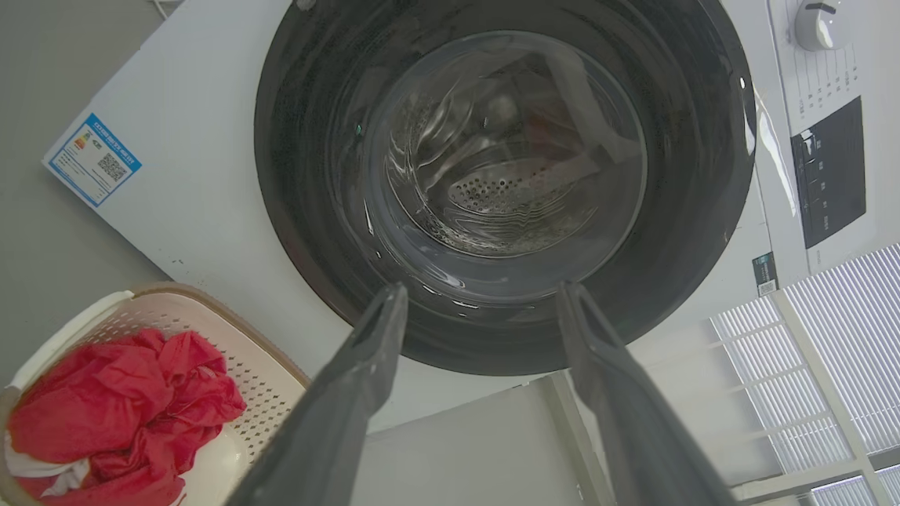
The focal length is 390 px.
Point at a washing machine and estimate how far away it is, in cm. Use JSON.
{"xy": [479, 150], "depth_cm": 44.3}
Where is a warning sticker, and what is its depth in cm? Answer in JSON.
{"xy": [92, 161], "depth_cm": 42.9}
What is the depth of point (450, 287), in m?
0.505
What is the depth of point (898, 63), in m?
0.370
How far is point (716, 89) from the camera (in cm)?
32.9
